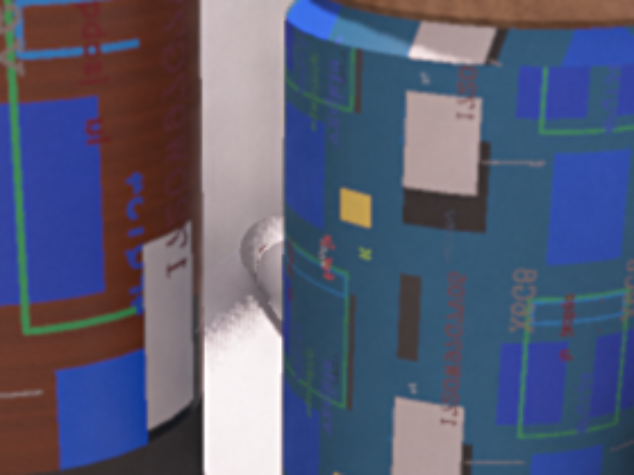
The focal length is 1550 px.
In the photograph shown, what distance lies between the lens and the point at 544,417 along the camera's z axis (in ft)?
0.921

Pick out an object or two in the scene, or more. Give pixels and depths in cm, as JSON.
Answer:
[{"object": "jar", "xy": [487, 239], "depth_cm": 26.9}]

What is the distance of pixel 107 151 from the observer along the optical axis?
26.3 centimetres

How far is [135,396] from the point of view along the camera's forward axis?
0.281 metres

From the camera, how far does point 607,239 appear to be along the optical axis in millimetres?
273

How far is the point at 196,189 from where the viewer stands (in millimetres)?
289

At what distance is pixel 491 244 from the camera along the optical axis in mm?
269

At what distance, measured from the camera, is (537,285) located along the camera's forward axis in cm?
27.2
